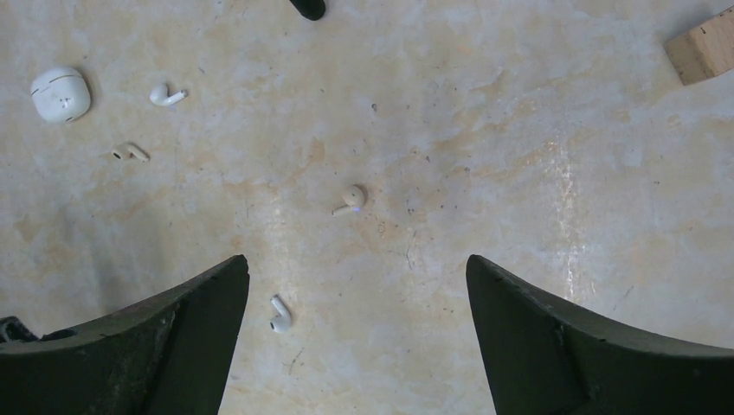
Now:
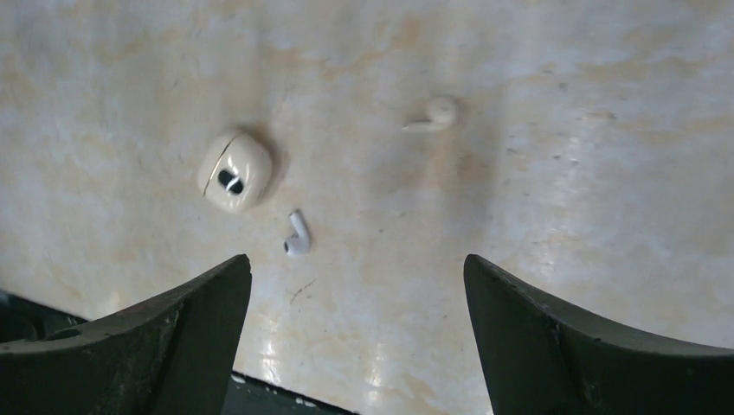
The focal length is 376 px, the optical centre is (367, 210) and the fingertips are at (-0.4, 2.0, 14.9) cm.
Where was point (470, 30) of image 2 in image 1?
[357, 138]
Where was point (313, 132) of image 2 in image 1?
[273, 233]
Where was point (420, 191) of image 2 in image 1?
[358, 256]
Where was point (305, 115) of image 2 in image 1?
[264, 223]
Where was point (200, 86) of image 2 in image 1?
[188, 221]
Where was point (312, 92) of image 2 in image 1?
[266, 206]
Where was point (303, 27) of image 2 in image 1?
[249, 164]
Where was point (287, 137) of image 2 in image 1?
[256, 241]
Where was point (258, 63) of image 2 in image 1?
[224, 196]
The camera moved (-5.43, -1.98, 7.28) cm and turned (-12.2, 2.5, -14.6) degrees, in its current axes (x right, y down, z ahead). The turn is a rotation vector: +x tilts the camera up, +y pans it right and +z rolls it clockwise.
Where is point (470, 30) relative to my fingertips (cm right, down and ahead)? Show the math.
Same point in image 1: (357, 138)
Lens distortion: small
Corrected for the turn = (357, 138) rotated by (12.2, -2.5, 14.6) degrees = (370, 48)
Disparity in x = 370 - 470 = -100 px
Pixels from centre = 370 - 367 = 3 px
Depth = (focal length · move right - pixels from centre · move ahead) / disparity = (376 · (-5.43) - 3 · 7.28) / (-100) = (-2041.68 - 21.84) / (-100) = -2063.52 / (-100) = 20.6 cm
Right of the camera = (x - centre x) · depth / focal length = (470 - 367) · 20.6 / 376 = 5.6 cm
Down from the camera = (y - centre y) · depth / focal length = (30 - 210) · 20.6 / 376 = -9.9 cm
From the fingertips = (right, down, depth) - fingertips = (5.6, -9.9, 20.6) - (-0.4, 2.0, 14.9) = (6.0, -11.9, 5.7) cm
Between the fingers? no
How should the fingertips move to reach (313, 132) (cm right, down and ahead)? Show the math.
Same point in image 1: (273, 233)
Lens distortion: small
Corrected for the turn = (273, 233) rotated by (12.2, -2.5, 14.6) degrees = (261, 126)
Disparity in x = 261 - 313 = -52 px
Pixels from centre = 261 - 367 = -106 px
Depth = (focal length · move right - pixels from centre · move ahead) / disparity = (376 · (-5.43) - (-106) · 7.28) / (-52) = (-2041.68 - (-771.68)) / (-52) = -1270 / (-52) = 24.4 cm
Right of the camera = (x - centre x) · depth / focal length = (313 - 367) · 24.4 / 376 = -3.5 cm
Down from the camera = (y - centre y) · depth / focal length = (132 - 210) · 24.4 / 376 = -5.1 cm
From the fingertips = (right, down, depth) - fingertips = (-3.5, -5.1, 24.4) - (-0.4, 2.0, 14.9) = (-3.1, -7.1, 9.5) cm
Between the fingers? no
